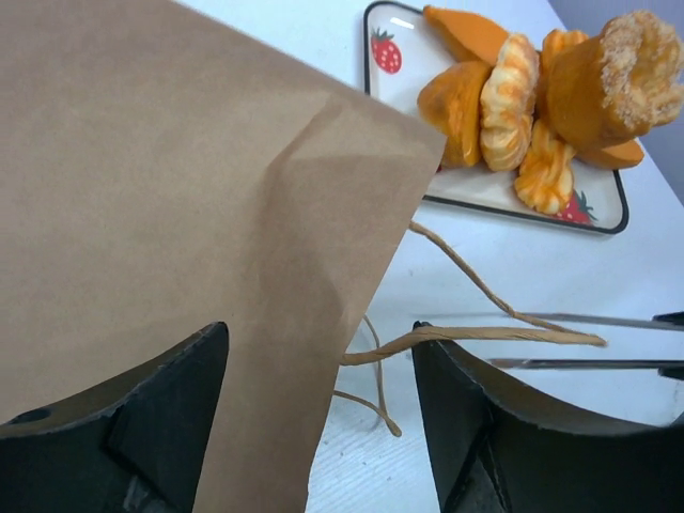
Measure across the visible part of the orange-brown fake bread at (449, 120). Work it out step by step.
True size ≈ 9.7 cm
Opposite edges: (444, 167), (456, 64)
Size in the image = sqrt((456 - 444)^2 + (167 - 64)^2) = 104 px
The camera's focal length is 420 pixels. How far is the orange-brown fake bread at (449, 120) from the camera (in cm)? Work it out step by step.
Distance from the camera = focal length * true size / size in the image = 420 * 9.7 / 104 = 39.2 cm
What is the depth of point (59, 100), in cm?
25.4
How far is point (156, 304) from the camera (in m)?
0.222
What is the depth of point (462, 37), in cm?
48.2
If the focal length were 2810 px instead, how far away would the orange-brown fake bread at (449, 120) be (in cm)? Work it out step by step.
Distance from the camera = focal length * true size / size in the image = 2810 * 9.7 / 104 = 262.1 cm
